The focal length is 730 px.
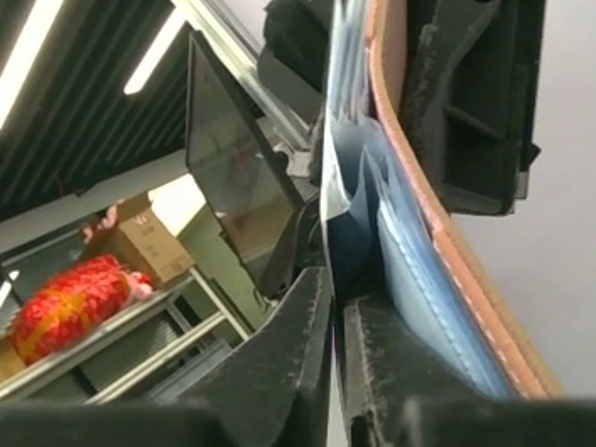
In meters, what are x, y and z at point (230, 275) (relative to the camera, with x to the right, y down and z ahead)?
(-0.390, 0.308, 4.407)

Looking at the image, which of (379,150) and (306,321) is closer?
(306,321)

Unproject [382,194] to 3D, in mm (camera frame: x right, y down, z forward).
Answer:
(16, -5, 136)

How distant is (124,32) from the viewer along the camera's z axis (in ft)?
11.775

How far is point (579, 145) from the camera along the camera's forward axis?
613 millimetres

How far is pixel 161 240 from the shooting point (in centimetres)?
437.7

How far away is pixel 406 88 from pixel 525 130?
6.2cm

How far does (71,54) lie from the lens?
3445mm

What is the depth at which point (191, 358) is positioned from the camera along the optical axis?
4328 millimetres

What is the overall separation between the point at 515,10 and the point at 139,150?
15.110ft

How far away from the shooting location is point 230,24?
2.482 ft

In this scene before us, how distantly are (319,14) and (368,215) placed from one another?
20.2 cm

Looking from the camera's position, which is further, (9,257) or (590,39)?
(9,257)

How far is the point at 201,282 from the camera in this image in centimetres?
445.1

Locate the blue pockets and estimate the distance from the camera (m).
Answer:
[411,274], 0.121 m

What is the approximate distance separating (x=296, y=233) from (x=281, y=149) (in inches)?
6.36

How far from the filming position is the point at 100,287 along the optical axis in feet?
13.074

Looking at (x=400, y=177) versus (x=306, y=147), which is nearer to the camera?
(x=400, y=177)
